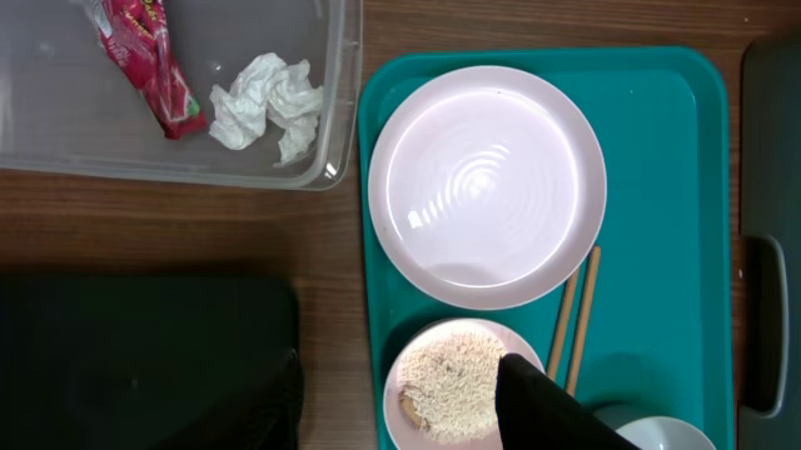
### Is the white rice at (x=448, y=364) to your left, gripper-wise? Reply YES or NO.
NO

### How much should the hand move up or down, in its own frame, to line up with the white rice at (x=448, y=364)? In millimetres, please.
166 down

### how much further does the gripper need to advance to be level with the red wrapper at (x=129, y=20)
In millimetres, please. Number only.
228

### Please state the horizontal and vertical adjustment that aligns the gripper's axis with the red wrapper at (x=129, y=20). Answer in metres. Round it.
0.18 to the left, 0.08 up

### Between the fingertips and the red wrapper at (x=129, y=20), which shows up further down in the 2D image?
the fingertips

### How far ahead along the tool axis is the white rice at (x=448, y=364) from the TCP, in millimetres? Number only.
168

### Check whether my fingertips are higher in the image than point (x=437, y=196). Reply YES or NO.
NO

